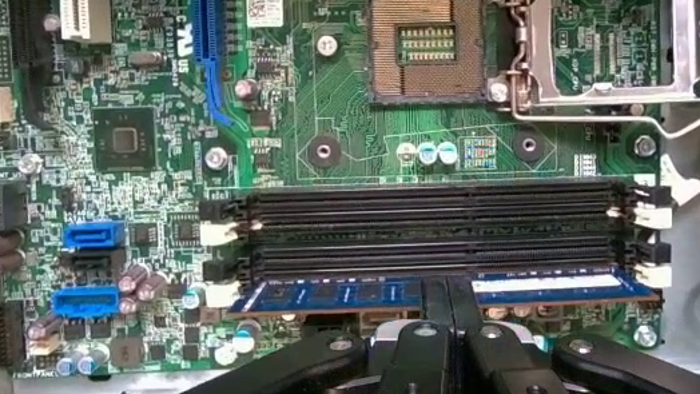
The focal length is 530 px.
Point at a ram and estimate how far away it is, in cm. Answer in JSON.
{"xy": [343, 294], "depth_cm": 18.0}
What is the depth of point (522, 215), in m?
0.191
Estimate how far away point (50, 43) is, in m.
0.184
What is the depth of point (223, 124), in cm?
19.1
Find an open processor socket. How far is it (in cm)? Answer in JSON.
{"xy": [422, 44], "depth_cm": 19.1}
